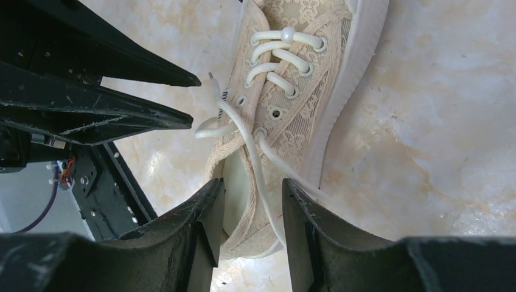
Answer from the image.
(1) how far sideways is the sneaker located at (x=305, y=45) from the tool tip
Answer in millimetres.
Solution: Maybe 33 mm to the right.
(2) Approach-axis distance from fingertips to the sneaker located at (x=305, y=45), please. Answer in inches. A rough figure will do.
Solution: 3 in from the fingertips.
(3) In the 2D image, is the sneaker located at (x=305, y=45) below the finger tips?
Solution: No.
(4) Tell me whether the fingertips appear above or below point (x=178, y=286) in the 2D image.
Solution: In the 2D image, the fingertips are above point (x=178, y=286).
